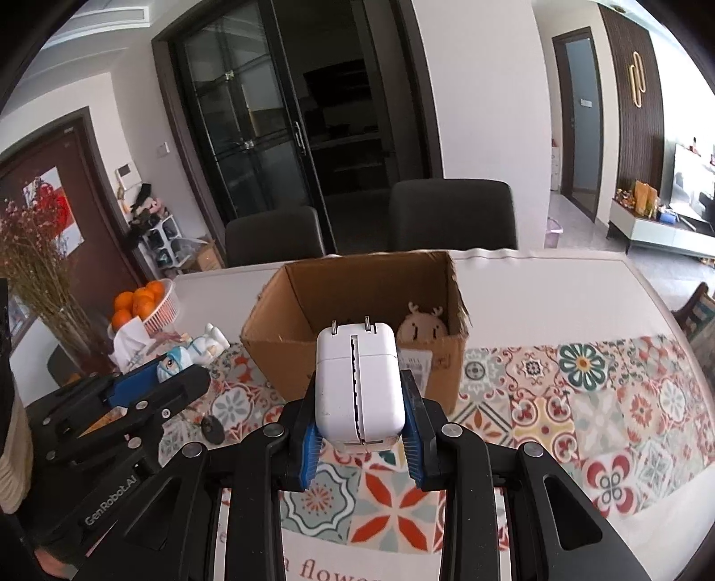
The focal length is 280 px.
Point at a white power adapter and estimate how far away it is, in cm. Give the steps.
Location: (358, 385)
Endpoints: (315, 389), (401, 381)
Size in pixels = √((401 − 315)² + (389 − 381)²) = 86 px
True size ≈ 3.0 cm
Distance = focal length × true size ÷ size in pixels = 280 × 3.0 ÷ 86 = 9.8 cm
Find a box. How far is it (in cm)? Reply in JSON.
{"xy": [358, 309], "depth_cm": 41.5}
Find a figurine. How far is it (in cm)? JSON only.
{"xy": [188, 358], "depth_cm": 13.5}
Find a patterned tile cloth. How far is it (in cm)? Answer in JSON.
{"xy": [581, 402], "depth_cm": 27.3}
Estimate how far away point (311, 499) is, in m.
0.267
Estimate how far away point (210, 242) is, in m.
1.752
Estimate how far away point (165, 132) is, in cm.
121.7
